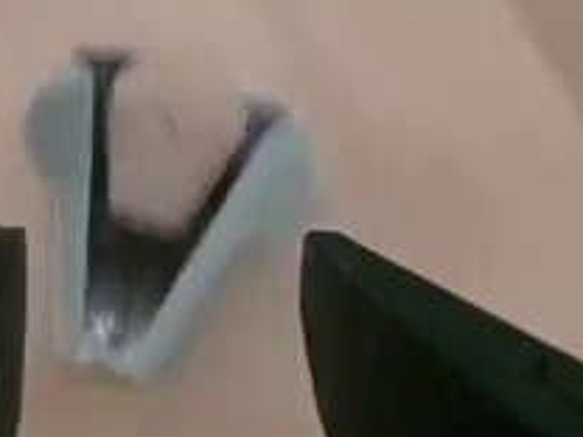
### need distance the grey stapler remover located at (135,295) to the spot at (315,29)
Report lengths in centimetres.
6.5 cm.

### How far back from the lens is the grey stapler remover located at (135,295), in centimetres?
16.6 cm.

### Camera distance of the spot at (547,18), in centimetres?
19.7 cm.

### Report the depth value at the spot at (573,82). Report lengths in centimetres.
19.6 cm.

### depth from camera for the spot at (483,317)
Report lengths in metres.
0.088 m.

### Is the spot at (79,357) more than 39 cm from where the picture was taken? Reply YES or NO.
NO.

